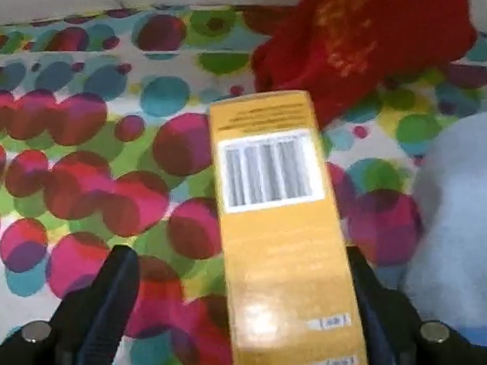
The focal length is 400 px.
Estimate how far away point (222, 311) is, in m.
0.13
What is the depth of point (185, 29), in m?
0.21
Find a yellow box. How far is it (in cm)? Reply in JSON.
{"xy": [298, 338], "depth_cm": 8.3}
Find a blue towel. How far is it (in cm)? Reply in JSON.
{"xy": [486, 270], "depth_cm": 9.9}
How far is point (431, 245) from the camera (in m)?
0.11
